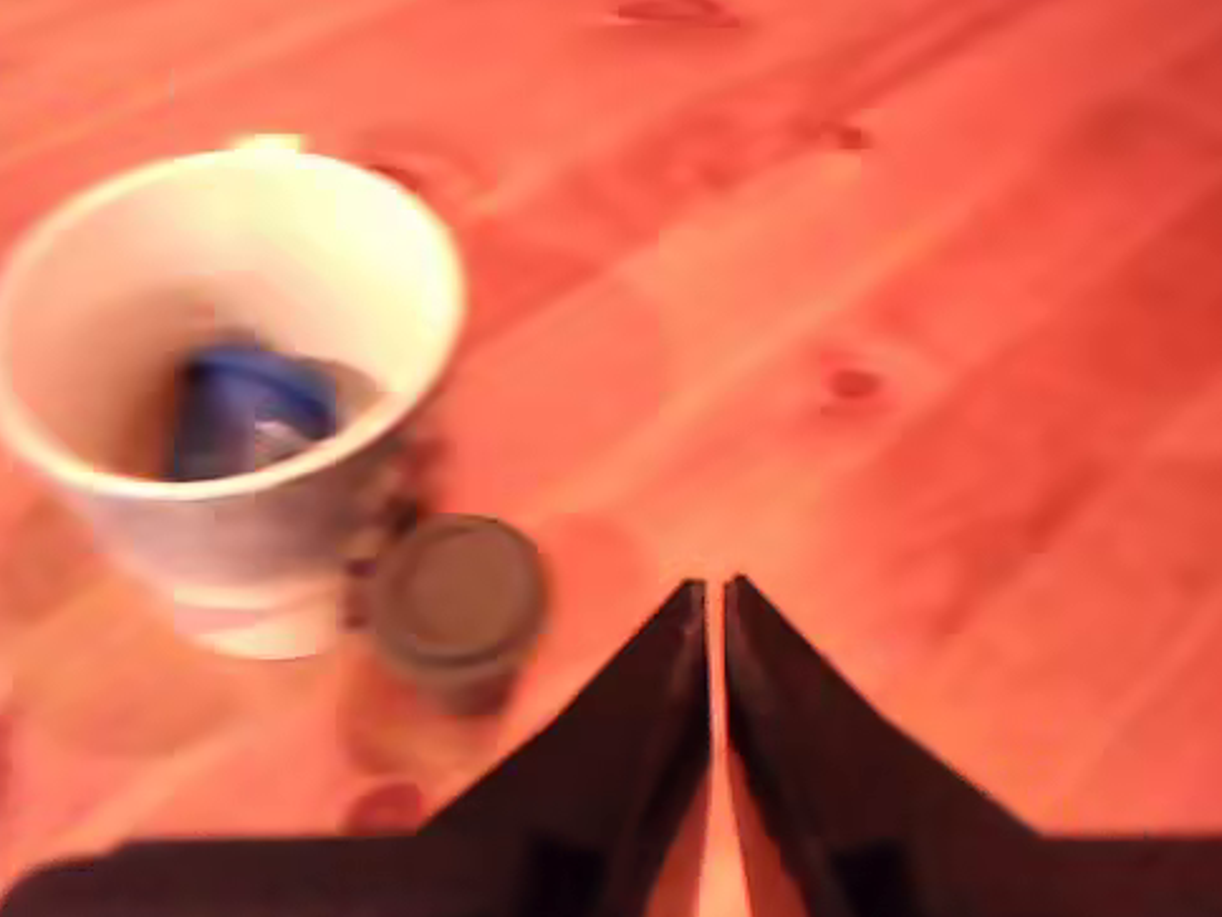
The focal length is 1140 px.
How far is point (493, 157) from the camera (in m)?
0.359
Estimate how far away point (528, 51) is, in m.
0.392
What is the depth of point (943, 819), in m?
0.077
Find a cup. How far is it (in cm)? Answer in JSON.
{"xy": [263, 238], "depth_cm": 24.7}
